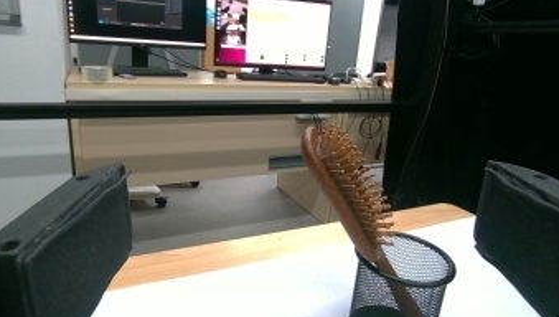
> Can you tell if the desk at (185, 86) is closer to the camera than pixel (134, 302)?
no
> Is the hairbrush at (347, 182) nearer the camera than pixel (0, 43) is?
yes
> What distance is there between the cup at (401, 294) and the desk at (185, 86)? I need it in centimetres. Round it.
122
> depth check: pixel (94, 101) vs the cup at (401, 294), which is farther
pixel (94, 101)
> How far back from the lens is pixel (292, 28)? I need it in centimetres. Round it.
182
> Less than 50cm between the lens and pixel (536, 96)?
no
